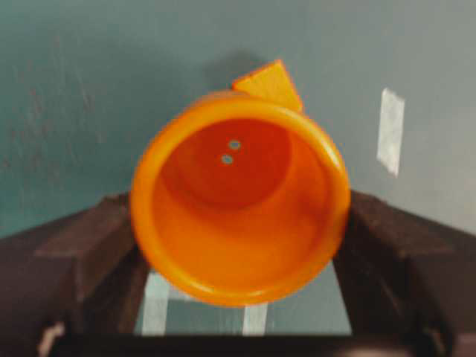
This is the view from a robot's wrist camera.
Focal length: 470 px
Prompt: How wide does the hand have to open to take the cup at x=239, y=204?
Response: Probably around 5.6 centimetres.

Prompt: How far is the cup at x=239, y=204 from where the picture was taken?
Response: Maybe 16.9 centimetres.

